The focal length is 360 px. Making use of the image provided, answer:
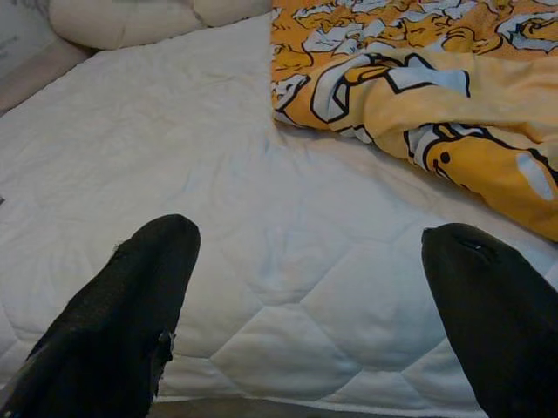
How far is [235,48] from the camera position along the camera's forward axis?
93.5 centimetres

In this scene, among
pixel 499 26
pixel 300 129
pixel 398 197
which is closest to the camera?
pixel 398 197

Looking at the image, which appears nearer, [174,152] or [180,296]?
[180,296]

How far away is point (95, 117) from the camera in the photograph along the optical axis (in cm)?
78.2

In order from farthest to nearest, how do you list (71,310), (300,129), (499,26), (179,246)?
(499,26), (300,129), (179,246), (71,310)

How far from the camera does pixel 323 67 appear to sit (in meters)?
0.49

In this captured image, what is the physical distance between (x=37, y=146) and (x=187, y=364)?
614mm

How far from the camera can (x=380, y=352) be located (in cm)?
33.1

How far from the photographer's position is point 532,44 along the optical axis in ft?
1.93

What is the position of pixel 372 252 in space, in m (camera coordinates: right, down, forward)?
(0.090, 0.043, 0.356)

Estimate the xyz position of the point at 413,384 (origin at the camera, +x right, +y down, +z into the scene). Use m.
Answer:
(0.124, 0.166, 0.335)

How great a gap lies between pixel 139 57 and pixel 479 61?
973mm

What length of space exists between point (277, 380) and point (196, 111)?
0.52m

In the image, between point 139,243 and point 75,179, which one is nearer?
point 139,243

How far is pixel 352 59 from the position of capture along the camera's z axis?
47.1cm

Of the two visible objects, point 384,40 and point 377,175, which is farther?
point 384,40

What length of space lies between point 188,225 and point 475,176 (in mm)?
316

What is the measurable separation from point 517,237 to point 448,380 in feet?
0.48

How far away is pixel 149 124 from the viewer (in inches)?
27.21

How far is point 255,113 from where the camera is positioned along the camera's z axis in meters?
0.62

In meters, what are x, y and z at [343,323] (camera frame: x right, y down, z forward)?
(0.057, 0.109, 0.337)

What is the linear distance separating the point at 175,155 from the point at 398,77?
35.3 centimetres

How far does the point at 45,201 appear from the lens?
21.75 inches
